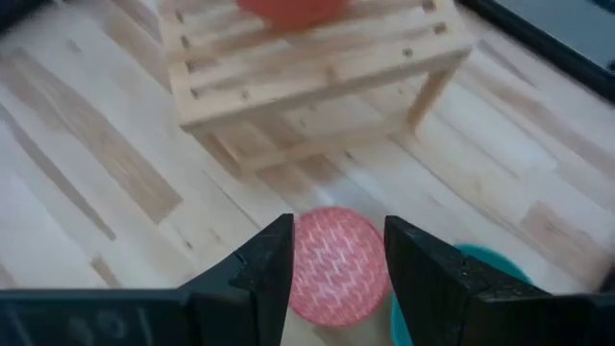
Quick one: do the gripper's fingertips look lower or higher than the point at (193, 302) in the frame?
higher

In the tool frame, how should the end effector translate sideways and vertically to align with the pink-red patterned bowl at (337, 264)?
1.4 cm to the right, 14.1 cm down

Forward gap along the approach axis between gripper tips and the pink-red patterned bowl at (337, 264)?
around 16.9 cm

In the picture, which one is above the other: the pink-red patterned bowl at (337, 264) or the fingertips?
the fingertips

